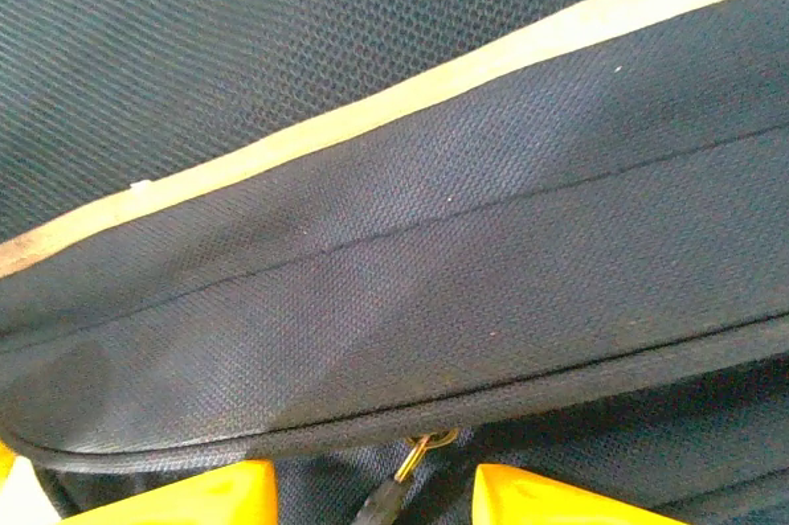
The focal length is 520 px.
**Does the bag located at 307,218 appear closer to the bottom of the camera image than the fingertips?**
No.

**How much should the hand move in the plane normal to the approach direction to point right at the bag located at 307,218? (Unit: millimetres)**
14 mm left, then 41 mm up.

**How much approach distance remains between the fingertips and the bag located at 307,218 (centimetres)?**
3.0 cm.

